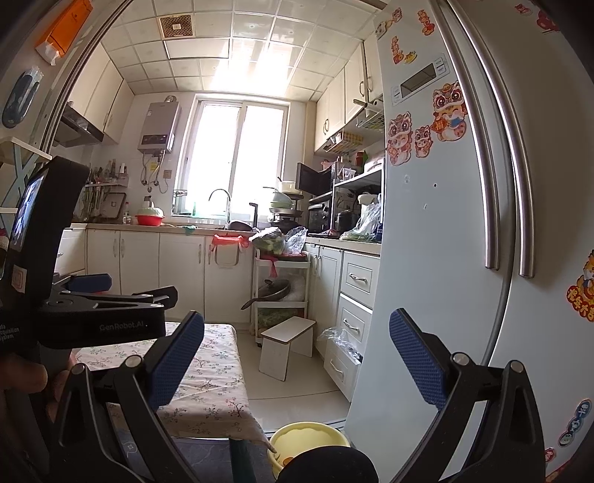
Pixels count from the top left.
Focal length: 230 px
### What is the distance between the camera and the spot at pixel (468, 253) in centimeters? Round it. Don't use digits.
Thirty-three centimetres.

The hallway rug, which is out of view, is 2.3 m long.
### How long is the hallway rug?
2.3 m

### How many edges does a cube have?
12 edges

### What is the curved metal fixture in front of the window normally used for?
Running water into the sink

### Is the bin near (308, 442) or the spot at pixel (330, 340) the nearer one?
The bin near (308, 442).

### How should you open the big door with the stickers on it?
Grip its long vertical handle firmly and pull steadily, keeping the area in front of the door clear.

### Is it more than 100 centimetres from the camera to the spot at pixel (191, 213)?
Yes.

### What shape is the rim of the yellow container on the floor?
Round

